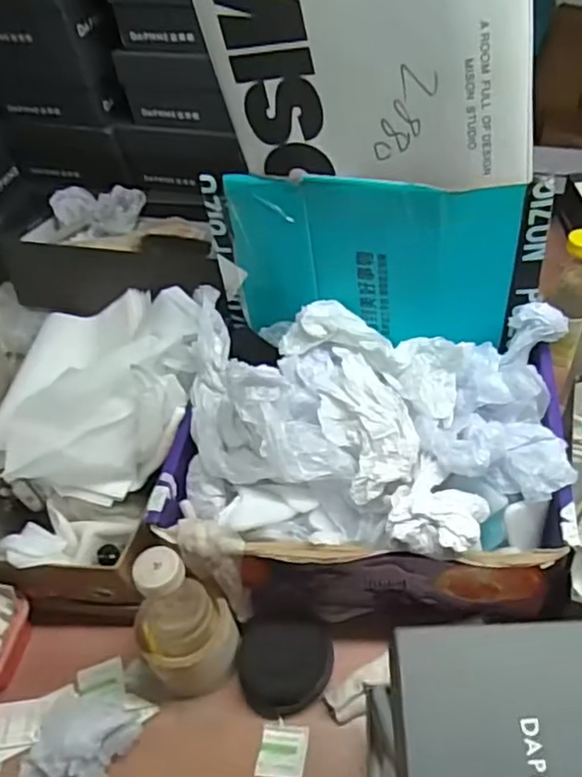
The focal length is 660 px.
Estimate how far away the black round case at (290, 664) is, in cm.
65.0
